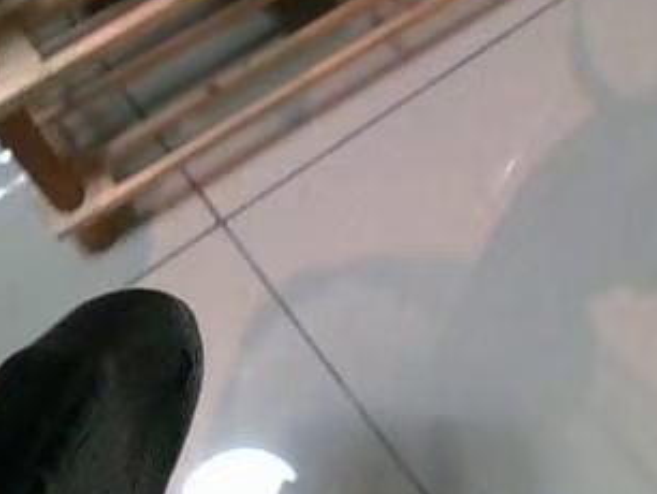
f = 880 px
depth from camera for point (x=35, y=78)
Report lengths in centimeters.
Maybe 47.7 cm.
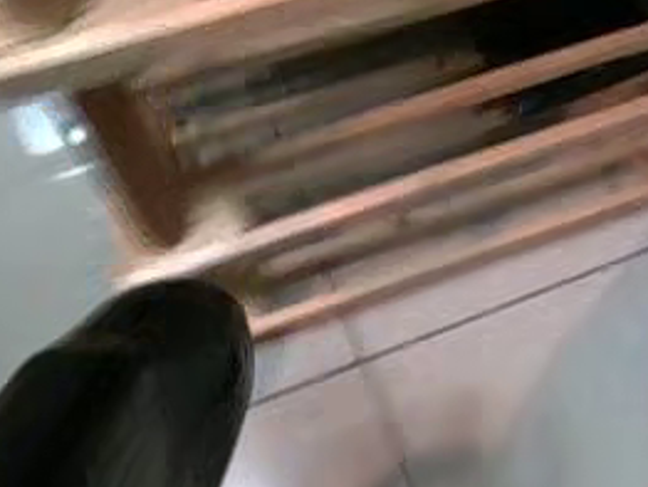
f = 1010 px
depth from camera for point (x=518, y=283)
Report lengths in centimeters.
Maybe 69.6 cm.
